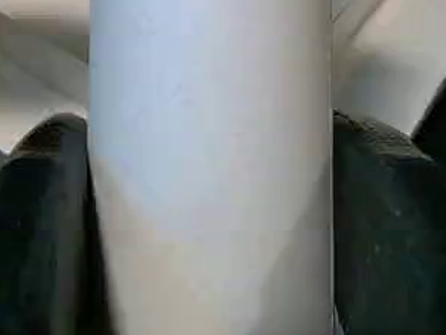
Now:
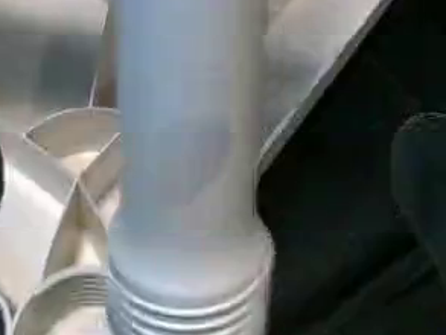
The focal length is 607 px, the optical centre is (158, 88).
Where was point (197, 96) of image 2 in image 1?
moved
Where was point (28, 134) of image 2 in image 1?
hidden
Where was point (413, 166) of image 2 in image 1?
on the gripper
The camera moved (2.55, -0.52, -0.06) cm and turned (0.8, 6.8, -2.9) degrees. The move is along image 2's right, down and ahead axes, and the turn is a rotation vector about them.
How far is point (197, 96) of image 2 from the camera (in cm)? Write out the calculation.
In image 1: it moved, so can't triangulate
Depth ≈ 14.5 cm
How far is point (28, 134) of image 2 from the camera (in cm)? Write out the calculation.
In image 1: hidden, so can't triangulate
Depth ≈ 26.0 cm
